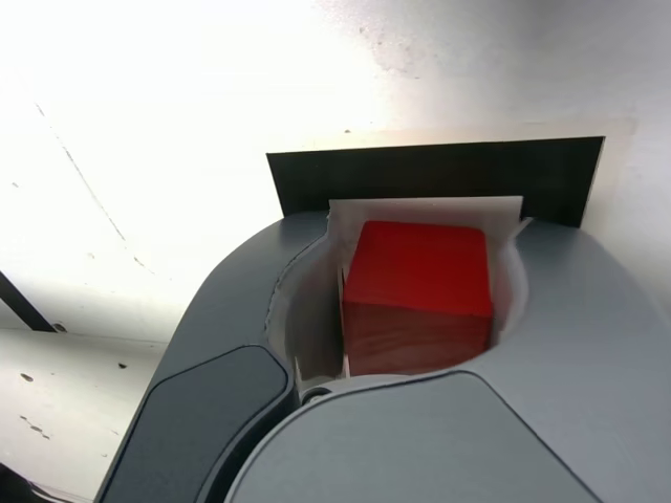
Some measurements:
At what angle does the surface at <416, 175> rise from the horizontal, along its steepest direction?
~0°.
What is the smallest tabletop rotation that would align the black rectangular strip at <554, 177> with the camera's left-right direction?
~8°.
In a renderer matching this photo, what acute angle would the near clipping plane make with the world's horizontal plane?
~43°.
